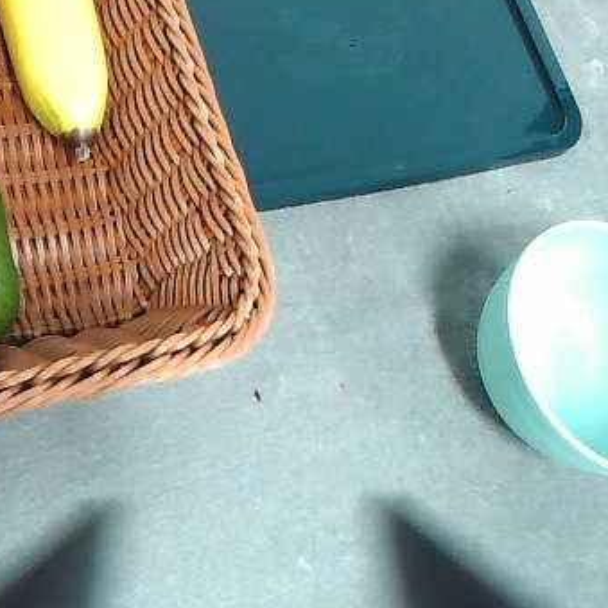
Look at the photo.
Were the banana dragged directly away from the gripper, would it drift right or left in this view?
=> Left.
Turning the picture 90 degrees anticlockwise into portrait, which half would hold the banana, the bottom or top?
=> Bottom.
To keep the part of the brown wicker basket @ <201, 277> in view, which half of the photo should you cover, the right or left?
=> Right.
